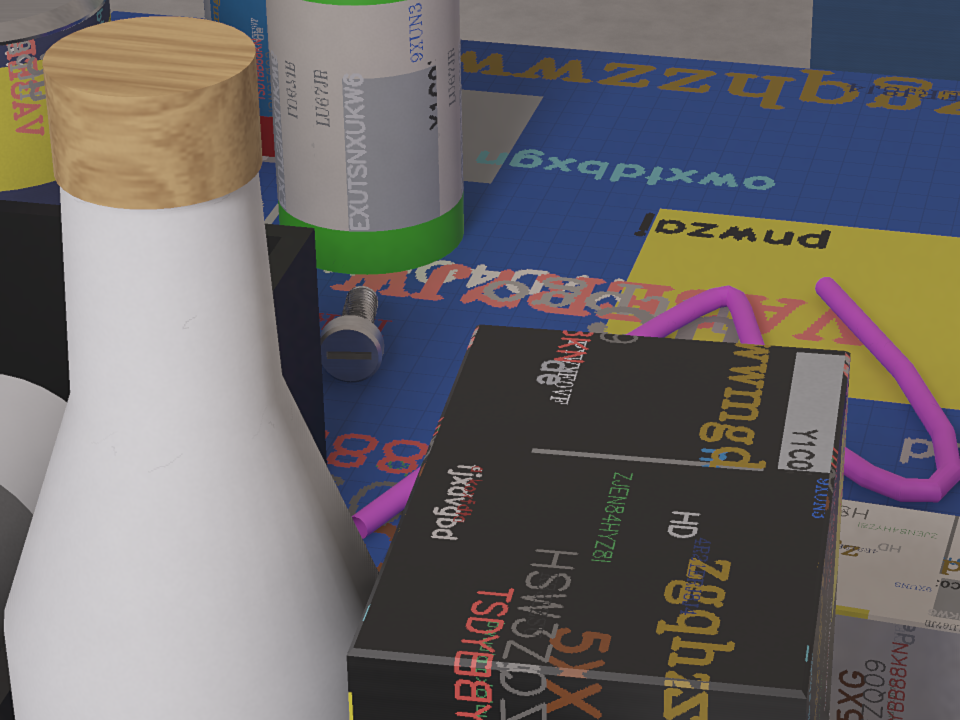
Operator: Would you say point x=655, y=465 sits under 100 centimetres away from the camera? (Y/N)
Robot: Y.
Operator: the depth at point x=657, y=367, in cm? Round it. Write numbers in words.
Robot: Forty-three centimetres.
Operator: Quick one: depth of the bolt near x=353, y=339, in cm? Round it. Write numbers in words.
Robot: Seventy-five centimetres.
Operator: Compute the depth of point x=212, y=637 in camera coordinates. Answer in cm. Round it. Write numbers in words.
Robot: Thirty-nine centimetres.
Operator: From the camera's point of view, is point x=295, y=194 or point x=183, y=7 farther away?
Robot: Point x=183, y=7.
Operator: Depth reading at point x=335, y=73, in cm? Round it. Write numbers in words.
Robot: Seventy-nine centimetres.
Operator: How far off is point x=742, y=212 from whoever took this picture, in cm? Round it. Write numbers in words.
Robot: Eighty-five centimetres.
